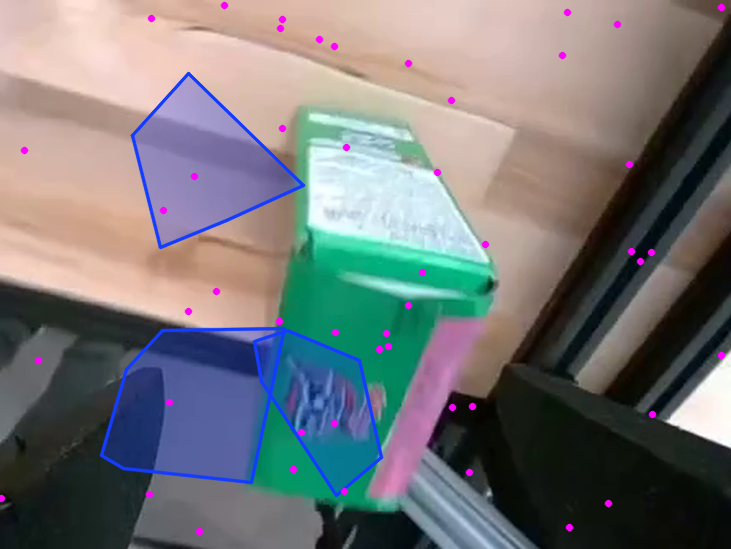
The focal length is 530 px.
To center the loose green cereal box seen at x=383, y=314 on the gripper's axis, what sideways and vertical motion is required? right: 0.9 cm, then up: 1.5 cm
